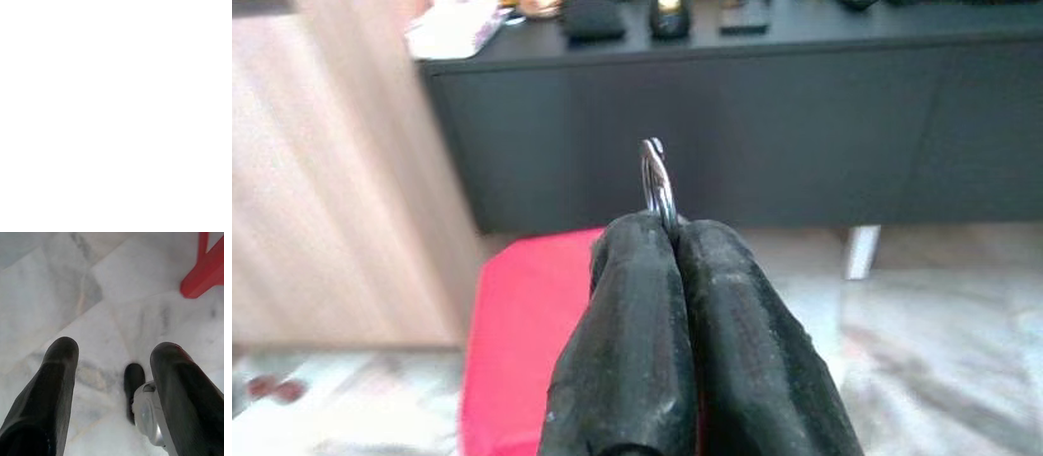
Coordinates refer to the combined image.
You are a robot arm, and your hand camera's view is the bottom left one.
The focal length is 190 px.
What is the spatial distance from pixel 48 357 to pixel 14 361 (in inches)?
25.98

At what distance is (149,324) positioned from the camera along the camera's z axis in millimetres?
676

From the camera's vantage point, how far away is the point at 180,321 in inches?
26.80

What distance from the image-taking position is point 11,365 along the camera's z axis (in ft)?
2.149

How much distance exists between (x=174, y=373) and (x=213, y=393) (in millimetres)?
16

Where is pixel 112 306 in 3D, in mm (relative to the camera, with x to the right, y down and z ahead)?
(0, -135, 683)

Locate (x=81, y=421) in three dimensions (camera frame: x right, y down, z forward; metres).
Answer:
(-0.103, 0.258, 0.630)

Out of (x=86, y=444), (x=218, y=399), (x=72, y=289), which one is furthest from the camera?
(x=72, y=289)

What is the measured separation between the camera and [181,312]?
0.685 meters

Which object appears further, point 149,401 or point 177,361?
point 149,401

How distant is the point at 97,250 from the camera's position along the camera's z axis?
716mm

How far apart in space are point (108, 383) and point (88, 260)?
0.457 meters

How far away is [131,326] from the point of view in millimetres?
674

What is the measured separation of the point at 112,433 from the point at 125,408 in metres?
0.091

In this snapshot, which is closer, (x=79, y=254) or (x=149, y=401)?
(x=149, y=401)

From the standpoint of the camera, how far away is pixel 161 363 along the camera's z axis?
9.2 cm

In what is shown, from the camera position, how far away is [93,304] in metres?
0.683

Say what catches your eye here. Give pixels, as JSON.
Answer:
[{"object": "stool", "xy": [212, 264]}]
